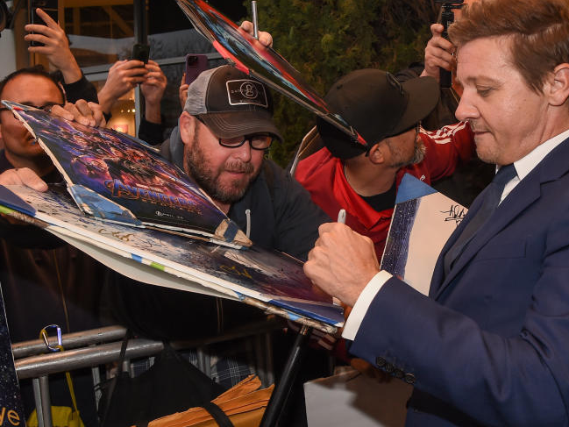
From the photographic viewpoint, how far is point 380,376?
2550 millimetres

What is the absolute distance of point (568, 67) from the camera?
65.7 inches

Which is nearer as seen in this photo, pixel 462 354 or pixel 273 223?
pixel 462 354

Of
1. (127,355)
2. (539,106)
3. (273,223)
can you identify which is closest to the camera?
(539,106)

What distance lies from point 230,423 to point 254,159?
97 cm

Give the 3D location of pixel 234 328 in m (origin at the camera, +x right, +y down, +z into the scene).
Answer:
(-0.17, 0.40, 2.45)

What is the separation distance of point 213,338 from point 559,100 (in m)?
1.35

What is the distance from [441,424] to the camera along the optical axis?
1747mm

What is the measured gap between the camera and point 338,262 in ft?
5.30

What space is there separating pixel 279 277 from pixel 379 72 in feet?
5.40

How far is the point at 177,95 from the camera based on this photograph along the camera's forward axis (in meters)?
9.65

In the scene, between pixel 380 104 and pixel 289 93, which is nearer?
pixel 289 93

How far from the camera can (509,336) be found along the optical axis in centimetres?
159

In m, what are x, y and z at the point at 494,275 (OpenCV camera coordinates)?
(0.47, 0.14, 1.60)

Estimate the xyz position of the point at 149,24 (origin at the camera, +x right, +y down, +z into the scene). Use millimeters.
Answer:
(-1863, -2601, 9513)

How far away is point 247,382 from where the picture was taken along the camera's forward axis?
2.26 metres

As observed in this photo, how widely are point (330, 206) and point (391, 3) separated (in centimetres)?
234

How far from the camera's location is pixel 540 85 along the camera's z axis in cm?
169

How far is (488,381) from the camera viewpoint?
4.60 feet

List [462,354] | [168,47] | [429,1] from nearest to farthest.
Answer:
[462,354]
[429,1]
[168,47]

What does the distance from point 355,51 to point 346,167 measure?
1900mm

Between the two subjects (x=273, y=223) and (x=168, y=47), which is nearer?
(x=273, y=223)

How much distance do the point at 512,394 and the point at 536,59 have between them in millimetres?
792
